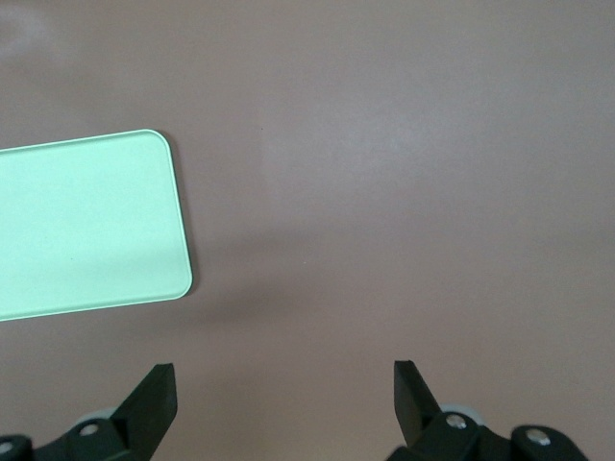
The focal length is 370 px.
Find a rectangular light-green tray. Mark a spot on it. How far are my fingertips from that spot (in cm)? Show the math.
Where the fingertips would meet: pixel (285, 367), depth ≈ 16.4 cm
Rectangular light-green tray: pixel (92, 237), depth ≈ 58.4 cm
Ahead = object depth − fingertip depth = 58.4 − 16.4 = 42.0 cm
Right of the fingertips ≈ -33.3 cm
Down from the fingertips ≈ -5.1 cm
Straight-line distance = √(ahead² + right² + down²) = √(42.0² + (-33.3)² + (-5.1)²) = 53.8 cm
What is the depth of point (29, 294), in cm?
59.7
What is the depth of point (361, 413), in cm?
61.9
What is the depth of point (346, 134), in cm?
55.9
